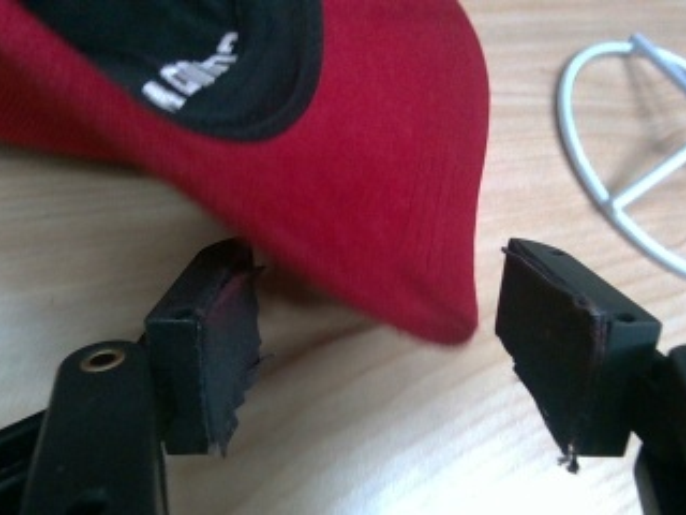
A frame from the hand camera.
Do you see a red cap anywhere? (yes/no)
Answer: yes
